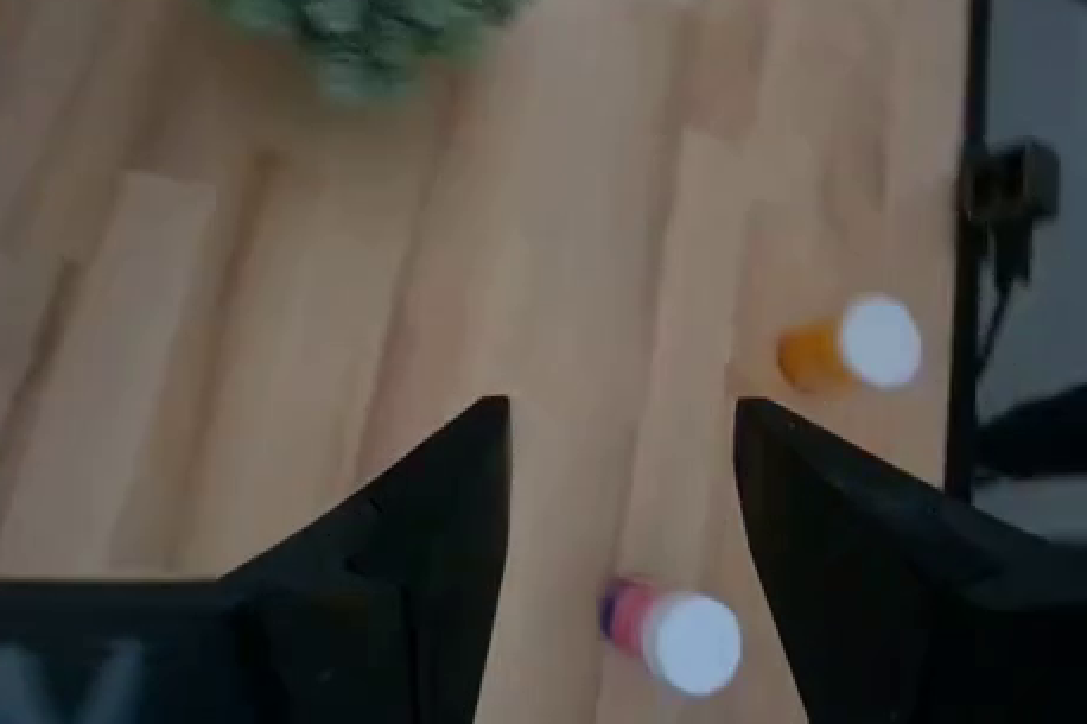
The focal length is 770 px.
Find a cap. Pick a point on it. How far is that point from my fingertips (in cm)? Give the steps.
Where the fingertips would meet: at (633, 438), depth ~ 11.0 cm
Cap: at (691, 642), depth ~ 31.4 cm
Ahead = object depth - fingertip depth = 31.4 - 11.0 = 20.4 cm
Right of the fingertips ~ 4.3 cm
Down from the fingertips ~ 11.9 cm
Distance = sqrt(ahead**2 + right**2 + down**2) = sqrt(20.4**2 + 4.3**2 + 11.9**2) = 24.0 cm
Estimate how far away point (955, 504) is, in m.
0.072
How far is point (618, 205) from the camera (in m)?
0.429
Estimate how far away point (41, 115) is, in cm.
35.3
